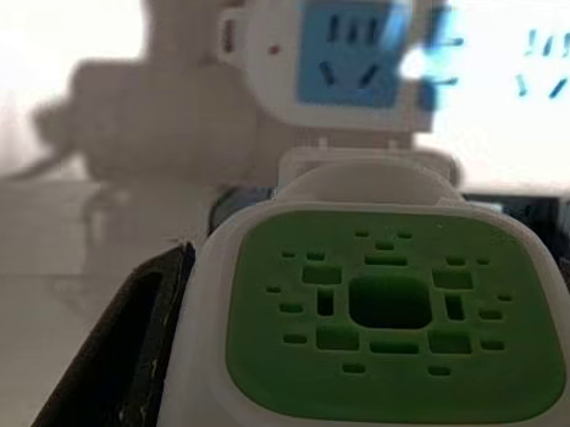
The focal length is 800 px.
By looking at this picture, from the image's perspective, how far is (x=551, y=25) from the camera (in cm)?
27.7

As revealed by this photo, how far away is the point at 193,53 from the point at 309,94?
2.03 inches

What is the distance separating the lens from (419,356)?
0.077 meters

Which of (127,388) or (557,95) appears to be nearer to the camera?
(127,388)

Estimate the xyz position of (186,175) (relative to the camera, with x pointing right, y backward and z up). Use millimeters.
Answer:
(-39, -319, 15)

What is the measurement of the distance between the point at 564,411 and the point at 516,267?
0.019 m

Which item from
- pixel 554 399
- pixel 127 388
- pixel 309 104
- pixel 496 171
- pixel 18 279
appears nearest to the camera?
pixel 554 399

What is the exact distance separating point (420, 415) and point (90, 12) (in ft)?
0.829

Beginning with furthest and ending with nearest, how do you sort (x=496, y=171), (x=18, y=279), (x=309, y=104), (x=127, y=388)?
(x=18, y=279) → (x=496, y=171) → (x=309, y=104) → (x=127, y=388)

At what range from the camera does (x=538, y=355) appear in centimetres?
7.8

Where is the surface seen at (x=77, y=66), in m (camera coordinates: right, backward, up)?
(-0.076, -0.300, 0.053)

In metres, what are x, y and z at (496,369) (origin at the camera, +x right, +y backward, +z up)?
(0.021, -0.076, -0.015)

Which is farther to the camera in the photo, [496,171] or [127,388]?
[496,171]

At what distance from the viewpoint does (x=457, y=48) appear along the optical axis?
0.277m

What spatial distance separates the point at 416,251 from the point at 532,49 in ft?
0.695

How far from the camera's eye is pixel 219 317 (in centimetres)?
8.2

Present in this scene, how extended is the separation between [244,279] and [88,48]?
0.233 metres

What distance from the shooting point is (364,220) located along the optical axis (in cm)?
9.3

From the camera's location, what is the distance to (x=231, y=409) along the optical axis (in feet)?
0.239

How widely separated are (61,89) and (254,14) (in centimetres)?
8.2

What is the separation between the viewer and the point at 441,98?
283 millimetres

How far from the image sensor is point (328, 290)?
84mm

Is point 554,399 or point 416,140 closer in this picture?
point 554,399
